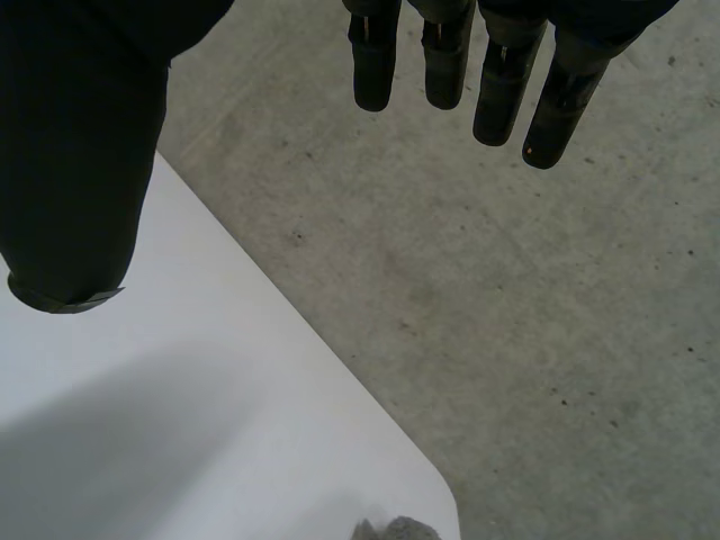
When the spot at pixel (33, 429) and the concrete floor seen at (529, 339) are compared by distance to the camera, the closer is the spot at pixel (33, 429).
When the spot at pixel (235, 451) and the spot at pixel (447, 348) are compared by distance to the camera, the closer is the spot at pixel (235, 451).
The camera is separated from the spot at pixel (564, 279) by 0.610 m.
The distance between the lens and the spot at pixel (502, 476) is 0.657 m.
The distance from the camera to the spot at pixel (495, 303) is 0.627 m.
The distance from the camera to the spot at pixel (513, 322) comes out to 0.627 m.
